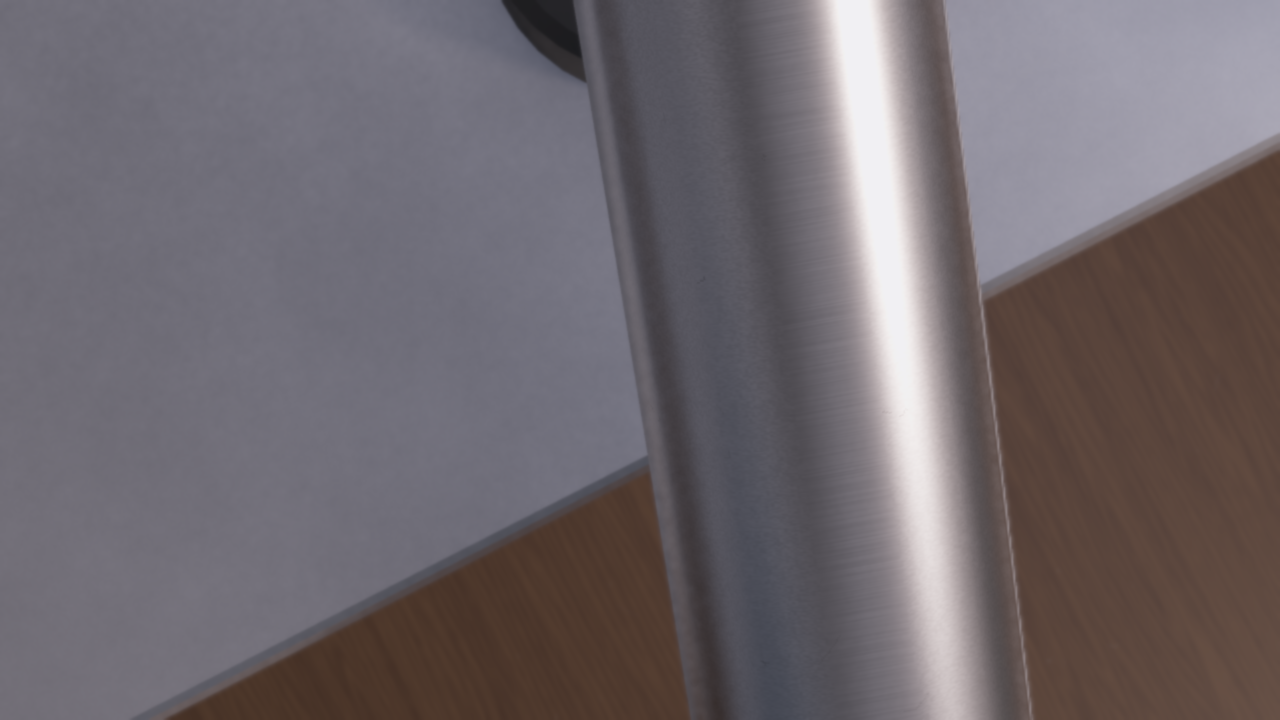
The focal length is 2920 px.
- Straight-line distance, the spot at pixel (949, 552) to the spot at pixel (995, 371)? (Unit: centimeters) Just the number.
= 123.5
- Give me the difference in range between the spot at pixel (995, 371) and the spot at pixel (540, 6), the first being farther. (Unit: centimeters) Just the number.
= 94.8
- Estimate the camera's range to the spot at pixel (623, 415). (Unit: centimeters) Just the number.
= 71.5
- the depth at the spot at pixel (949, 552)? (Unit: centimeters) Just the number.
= 41.4
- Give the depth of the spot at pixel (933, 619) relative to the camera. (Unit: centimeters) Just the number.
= 41.5
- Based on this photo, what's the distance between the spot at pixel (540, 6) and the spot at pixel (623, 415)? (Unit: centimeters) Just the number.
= 10.2
